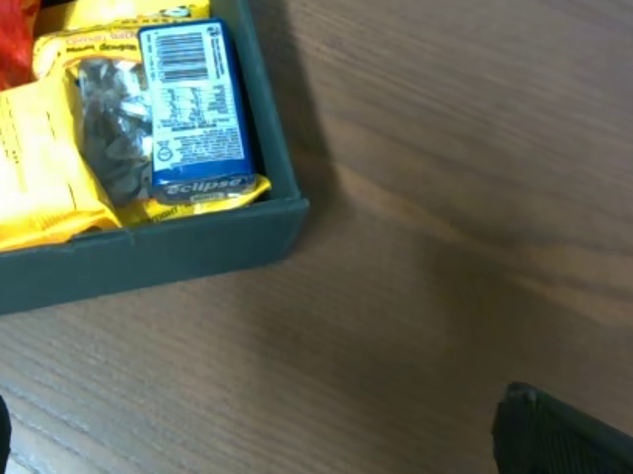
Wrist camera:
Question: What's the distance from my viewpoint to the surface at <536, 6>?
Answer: 0.339 metres

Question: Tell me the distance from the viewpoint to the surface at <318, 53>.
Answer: 0.293 metres

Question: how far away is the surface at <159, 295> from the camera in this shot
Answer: 0.229 metres

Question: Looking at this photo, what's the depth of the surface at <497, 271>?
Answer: 0.271 metres

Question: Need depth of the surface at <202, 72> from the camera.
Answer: 0.197 metres

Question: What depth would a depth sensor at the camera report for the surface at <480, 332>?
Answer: 0.259 metres

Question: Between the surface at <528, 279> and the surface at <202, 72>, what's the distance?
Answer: 0.192 metres

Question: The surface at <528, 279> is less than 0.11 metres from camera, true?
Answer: no

